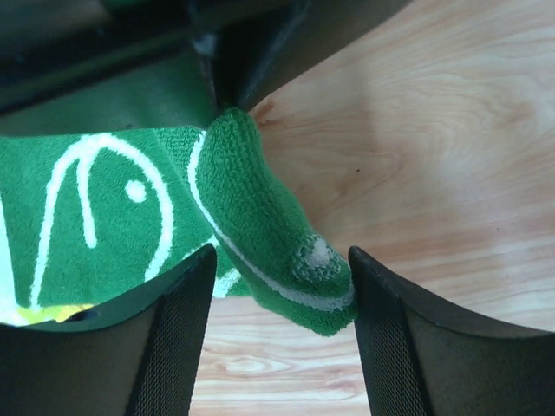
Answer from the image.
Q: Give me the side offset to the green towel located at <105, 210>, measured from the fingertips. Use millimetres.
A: I'd say 96 mm left.
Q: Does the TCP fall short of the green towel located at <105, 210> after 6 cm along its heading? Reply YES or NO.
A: NO
